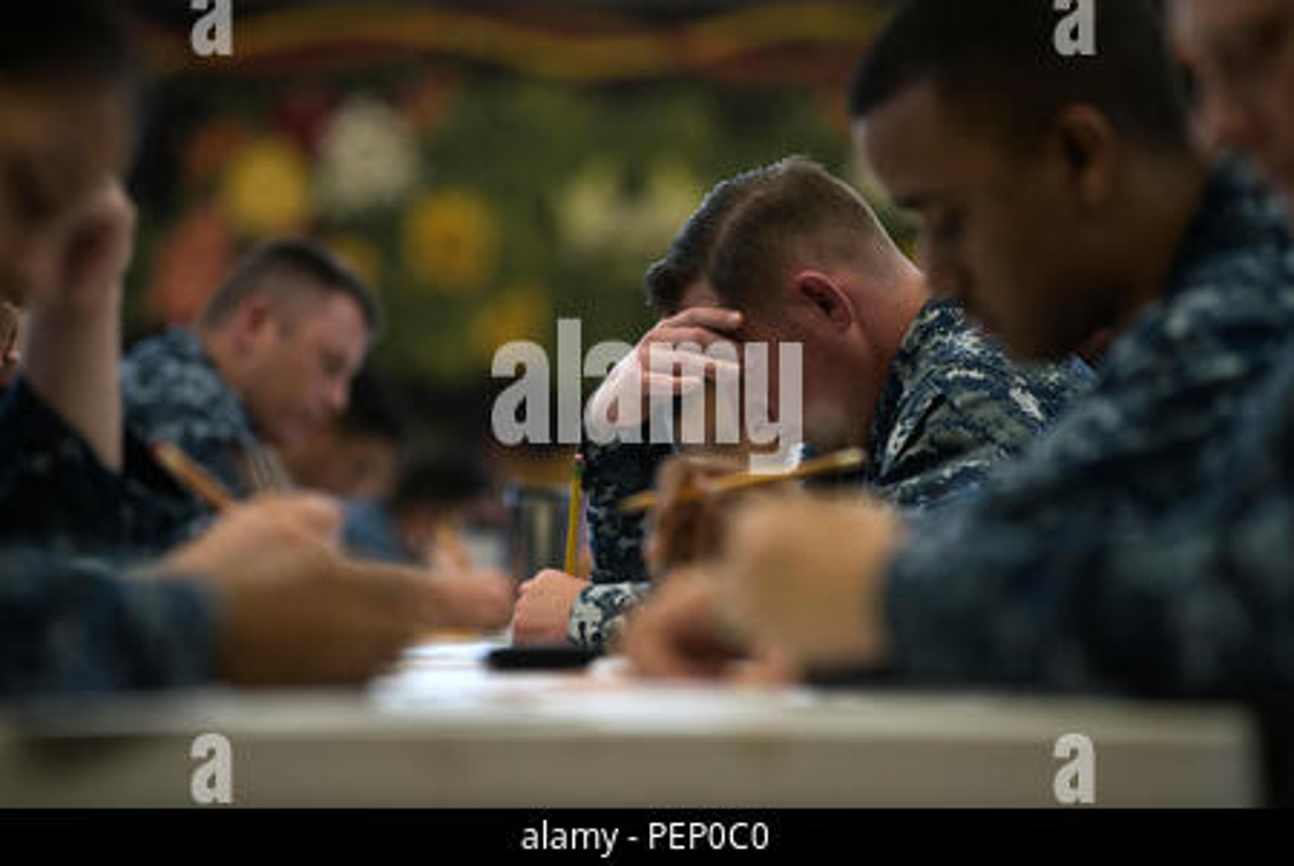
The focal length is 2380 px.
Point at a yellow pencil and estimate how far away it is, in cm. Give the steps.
Location: (573, 516)
Edges: (570, 573), (576, 456)
Span in the image = sqrt((576 - 570)**2 + (573 - 456)**2) = 117 px
True span ~ 10.3 cm
Depth = focal length * true span / span in the image = 2380 * 10.3 / 117 = 209.5 cm
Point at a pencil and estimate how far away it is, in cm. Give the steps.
Location: (754, 479)
Edges: (622, 507), (864, 456)
Span in the image = sqrt((864 - 622)**2 + (507 - 456)**2) = 247 px
True span ~ 14.5 cm
Depth = focal length * true span / span in the image = 2380 * 14.5 / 247 = 139.7 cm
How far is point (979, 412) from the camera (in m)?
1.74
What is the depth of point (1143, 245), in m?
1.29
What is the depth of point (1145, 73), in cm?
136.5
